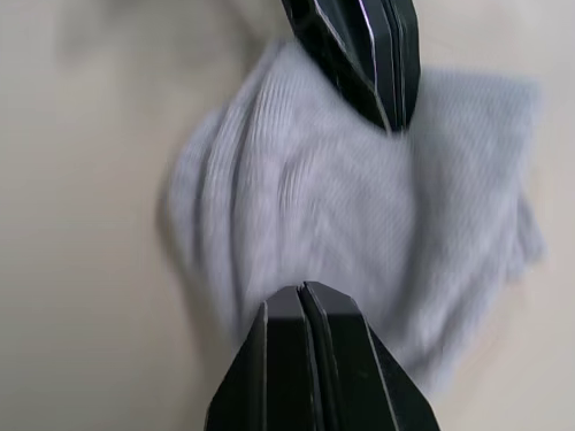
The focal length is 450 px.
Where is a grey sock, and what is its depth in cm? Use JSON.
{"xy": [291, 191], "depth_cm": 10.7}
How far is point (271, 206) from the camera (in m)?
0.104
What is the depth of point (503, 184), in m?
0.106
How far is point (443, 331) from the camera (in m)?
0.100
